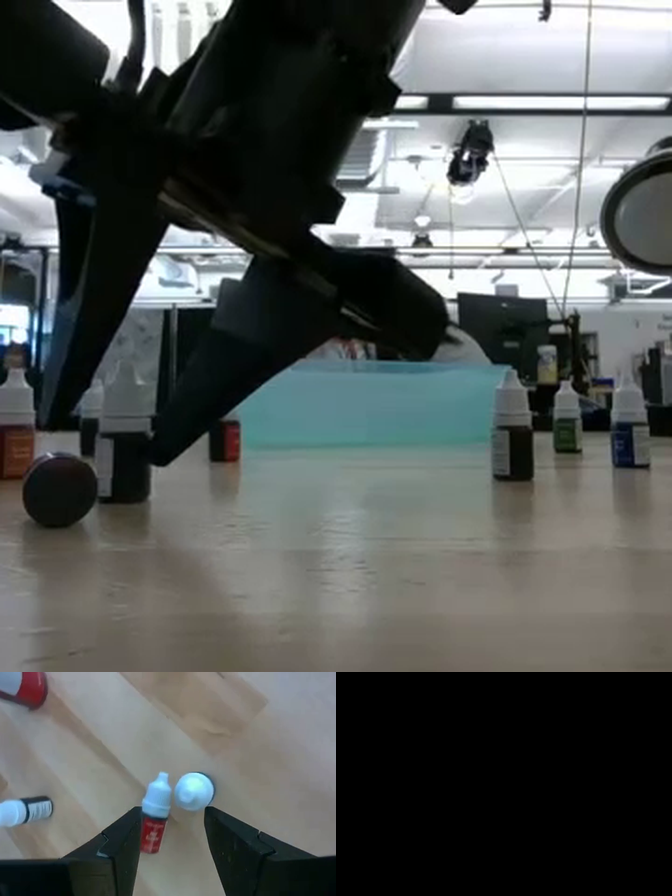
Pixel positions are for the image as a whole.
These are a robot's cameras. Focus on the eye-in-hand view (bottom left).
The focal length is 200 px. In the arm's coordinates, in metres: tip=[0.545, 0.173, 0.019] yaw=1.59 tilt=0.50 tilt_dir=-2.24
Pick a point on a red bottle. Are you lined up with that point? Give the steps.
Red bottle: at (154, 824)
Spot straight below the gripper: (187, 811)
Offset right in the image ≈ -0.015 m
Offset up in the image ≈ -0.006 m
Image right, in the arm's axes = (cos(yaw), sin(yaw)) = (cos(1.59), sin(1.59)) = (-0.019, 1.000)
Image up, in the arm's axes = (-sin(yaw), cos(yaw)) = (-1.000, -0.019)
Move = offset right · image right + offset up · image up = -0.015 · (-0.019, 1.000) + (-0.006) · (-1.000, -0.019) = (0.006, -0.015) m
Goal = tip + move = (0.545, 0.173) + (0.006, -0.015) = (0.551, 0.158) m
Length of the move = √(0.006² + (-0.015)²) = 0.016 m
Lined up (within 0.02 m)? 0.016 < 0.02, so yes
